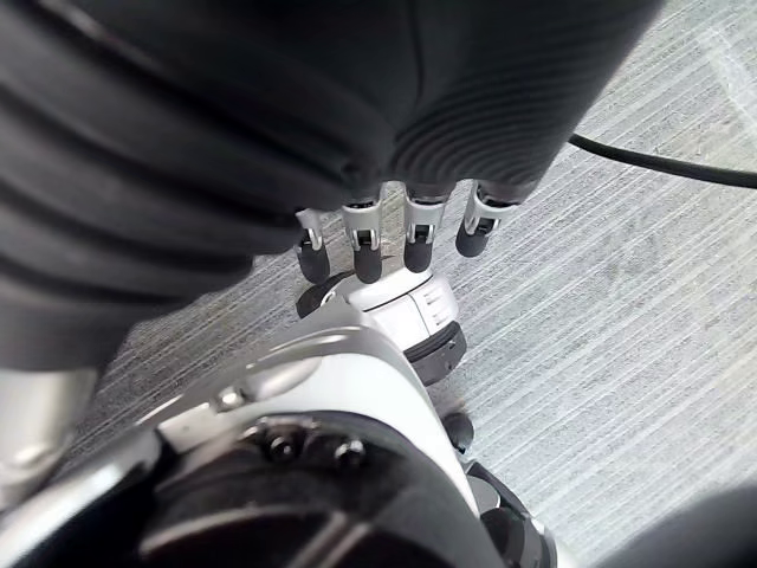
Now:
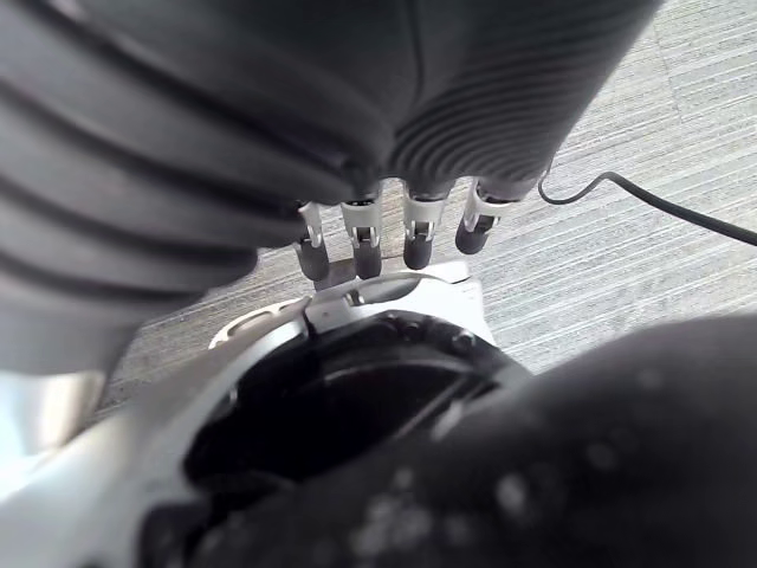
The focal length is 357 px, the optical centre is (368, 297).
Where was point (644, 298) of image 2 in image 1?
[630, 240]
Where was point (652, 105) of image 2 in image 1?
hidden
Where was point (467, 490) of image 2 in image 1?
out of view
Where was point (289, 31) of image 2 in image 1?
on the gripper
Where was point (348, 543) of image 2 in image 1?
out of view
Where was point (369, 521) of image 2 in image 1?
out of view
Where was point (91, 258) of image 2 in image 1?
on the gripper
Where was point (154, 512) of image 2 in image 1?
out of view
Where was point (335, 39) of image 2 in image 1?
on the gripper
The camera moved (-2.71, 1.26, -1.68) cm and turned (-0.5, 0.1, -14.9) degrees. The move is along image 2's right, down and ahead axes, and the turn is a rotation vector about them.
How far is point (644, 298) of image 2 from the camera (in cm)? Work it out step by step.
Same point in image 1: (630, 240)
Lens distortion: small
Without the rotation = (630, 240) rotated by (0.5, -0.1, 14.9) degrees = (635, 306)
Disparity in x = 635 − 644 = -9 px, too small to triangulate
Depth ≈ 65.8 cm
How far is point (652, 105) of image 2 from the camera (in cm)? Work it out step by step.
Same point in image 1: hidden, so can't triangulate
Depth ≈ 61.2 cm
